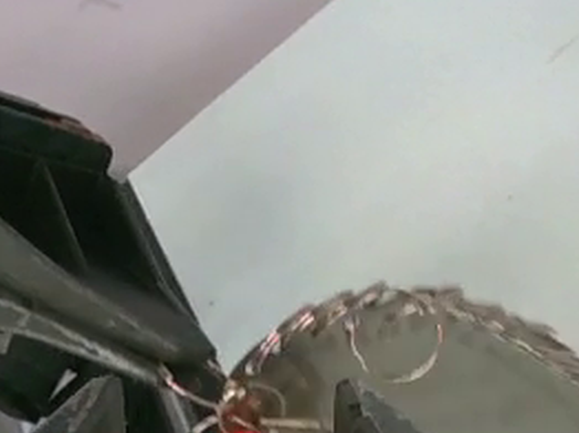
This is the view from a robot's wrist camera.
Along the camera's viewing axis, the spot at pixel (171,206) is 73 cm out.
As the crow flies, the spot at pixel (558,230) to the spot at pixel (171,206) is 34 cm.
The camera is separated from the spot at pixel (555,173) by 53 cm.
The distance from the camera to the spot at pixel (91,414) is 12 cm.
The range from the camera to the spot at pixel (416,385) is 22 cm.
Of the pair the spot at pixel (85,146) and the spot at pixel (558,230), the one farther out is the spot at pixel (558,230).
